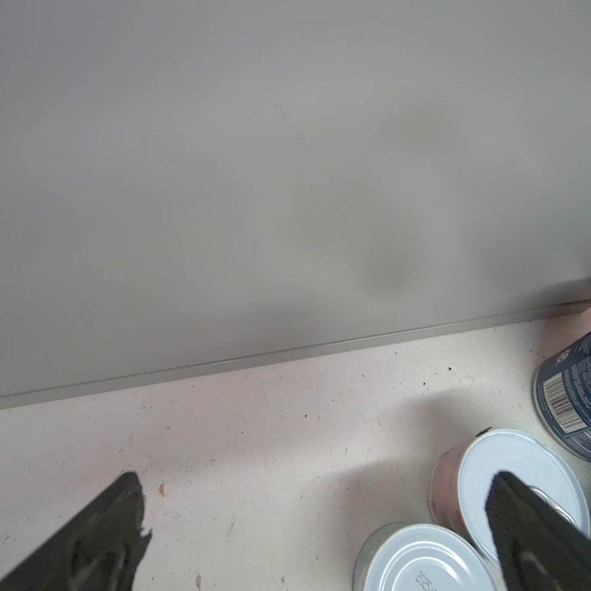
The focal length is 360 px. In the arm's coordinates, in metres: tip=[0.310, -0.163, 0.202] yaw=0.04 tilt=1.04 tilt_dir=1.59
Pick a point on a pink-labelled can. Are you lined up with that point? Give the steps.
Pink-labelled can: at (511, 450)
Going straight down, the gripper lands at: (306, 523)
Offset right in the image ~ 0.127 m
Offset up in the image ~ 0.032 m
Image right, in the arm's axes = (cos(yaw), sin(yaw)) = (cos(0.04), sin(0.04)) = (0.999, 0.040)
Image up, in the arm's axes = (-sin(yaw), cos(yaw)) = (-0.040, 0.999)
Move = offset right * image right + offset up * image up = 0.127 * (0.999, 0.040) + 0.032 * (-0.040, 0.999) = (0.126, 0.037) m
New position = tip + move = (0.310, -0.163) + (0.126, 0.037) = (0.436, -0.126) m
Distance to move = sqrt(0.126**2 + 0.037**2) = 0.131 m
Lined up (within 0.02 m)? 0.131 >= 0.02, so no
